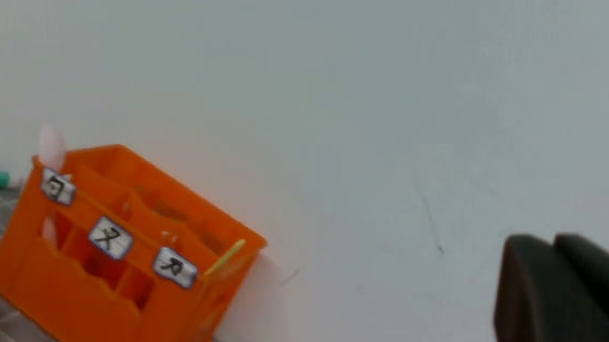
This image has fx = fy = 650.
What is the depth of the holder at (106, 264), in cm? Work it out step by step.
Real size ≈ 21.5 cm
Edges: (16, 205), (222, 316)
Apparent size = √((222 - 16)² + (316 - 205)²) = 234 px
Distance = focal length × real size / apparent size = 650 × 21.5 / 234 = 59.7 cm
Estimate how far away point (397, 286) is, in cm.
64.2
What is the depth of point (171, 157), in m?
0.698
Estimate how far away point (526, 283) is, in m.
0.097
